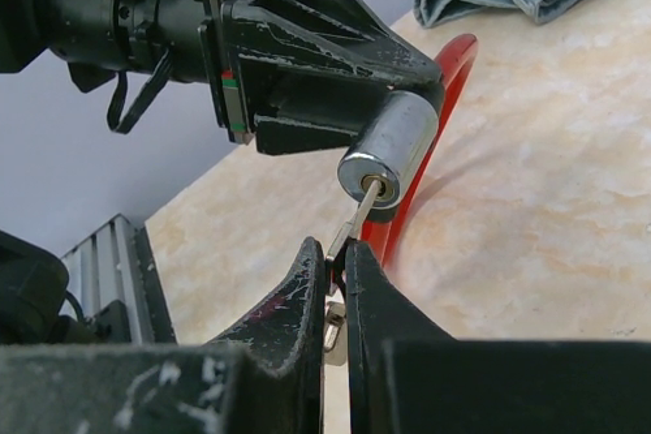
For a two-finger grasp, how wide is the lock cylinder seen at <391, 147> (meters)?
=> 0.024 m
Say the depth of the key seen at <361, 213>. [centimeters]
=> 15.9 cm
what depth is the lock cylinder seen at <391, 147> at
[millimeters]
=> 172 mm
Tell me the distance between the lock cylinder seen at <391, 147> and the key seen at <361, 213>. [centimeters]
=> 2.7 cm
